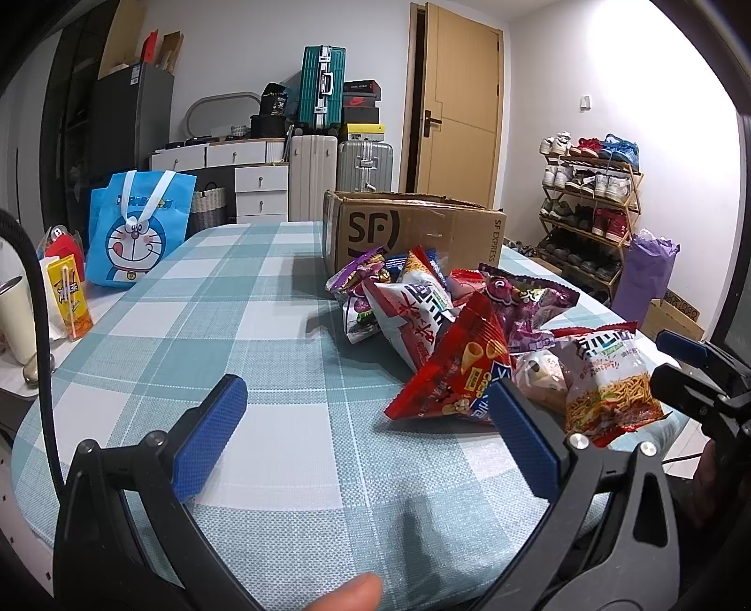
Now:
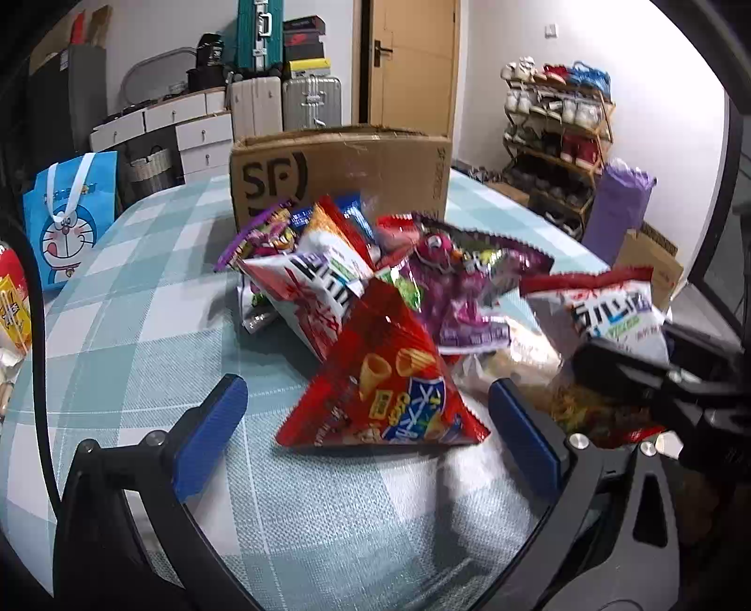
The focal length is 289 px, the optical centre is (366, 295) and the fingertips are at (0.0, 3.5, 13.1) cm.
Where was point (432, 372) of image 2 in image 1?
[506, 359]
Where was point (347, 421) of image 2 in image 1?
[449, 392]
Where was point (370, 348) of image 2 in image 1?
[470, 338]
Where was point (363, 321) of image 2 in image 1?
[467, 319]
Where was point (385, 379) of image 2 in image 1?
[479, 359]
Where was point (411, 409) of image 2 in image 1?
[490, 386]
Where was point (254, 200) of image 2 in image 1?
[354, 243]
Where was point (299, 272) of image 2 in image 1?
[411, 296]
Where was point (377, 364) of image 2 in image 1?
[474, 348]
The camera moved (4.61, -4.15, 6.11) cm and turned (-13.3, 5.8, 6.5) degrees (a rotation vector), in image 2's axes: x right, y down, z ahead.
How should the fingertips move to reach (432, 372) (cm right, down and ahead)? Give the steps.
In image 1: (506, 359)
Lens distortion: noticeable, but triangulation still works here
Without the rotation = (506, 359) rotated by (13.3, -5.8, -6.5) degrees = (472, 276)
Shift in y = 276 - 372 = -96 px
Pixels from centre = 276 - 295 = -19 px
Depth = (focal length × move down - pixels from centre × move ahead) / shift = (289 × (-4.15) - (-19) × 6.11) / (-96) = (-1199.35 - (-116.09)) / (-96) = -1083.26 / (-96) = 11.3 cm
Right of the camera ≈ 2.7 cm
Down from the camera ≈ 3.1 cm
Offset = (right, down, depth) - fingertips = (2.7, 3.1, 11.3) - (0.0, 3.5, 13.1) = (2.7, -0.4, -1.8) cm
Would the fingertips close on that exact spot? maybe
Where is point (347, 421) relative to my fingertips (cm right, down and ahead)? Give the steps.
In image 1: (449, 392)
Lens distortion: small
Without the rotation = (449, 392) rotated by (13.3, -5.8, -6.5) degrees = (421, 313)
Shift in y = 313 - 421 = -108 px
Pixels from centre = 313 - 295 = 18 px
Depth = (focal length × move down - pixels from centre × move ahead) / shift = (289 × (-4.15) - 18 × 6.11) / (-108) = (-1199.35 - 109.98) / (-108) = -1309.33 / (-108) = 12.1 cm
Right of the camera ≈ -0.8 cm
Down from the camera ≈ 5.7 cm
Offset = (right, down, depth) - fingertips = (-0.8, 5.7, 12.1) - (0.0, 3.5, 13.1) = (-0.8, 2.2, -1.0) cm
Would the fingertips close on that exact spot? no
